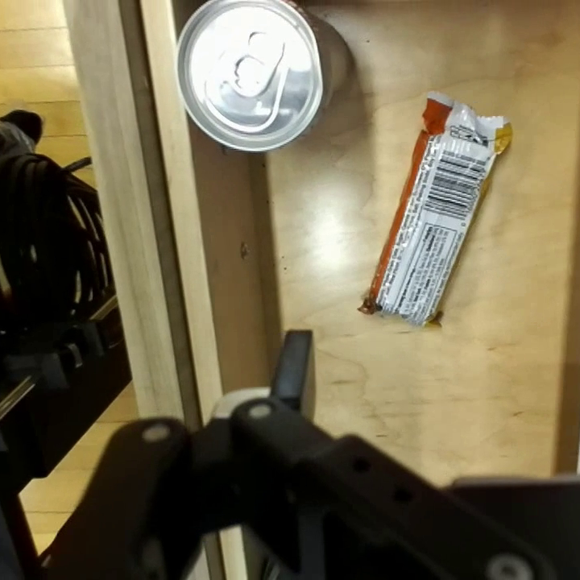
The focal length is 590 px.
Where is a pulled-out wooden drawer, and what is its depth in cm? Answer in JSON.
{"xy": [189, 242], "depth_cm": 24.8}
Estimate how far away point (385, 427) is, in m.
0.379
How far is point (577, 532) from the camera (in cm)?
8.3
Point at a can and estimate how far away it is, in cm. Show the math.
Location: (250, 76)
Edge pixels: (178, 76), (322, 76)
Span in the image = 322 - 178 = 144 px
Actual span ≈ 5.3 cm
Distance from the camera = focal length × actual span / span in the image = 590 × 5.3 / 144 = 21.7 cm
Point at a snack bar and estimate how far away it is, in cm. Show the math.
Location: (437, 213)
Edge pixels: (403, 319), (471, 109)
Span in the image = √((471 - 403)² + (319 - 109)²) = 221 px
Actual span ≈ 11.6 cm
Distance from the camera = focal length × actual span / span in the image = 590 × 11.6 / 221 = 31.0 cm
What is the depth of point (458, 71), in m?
0.305
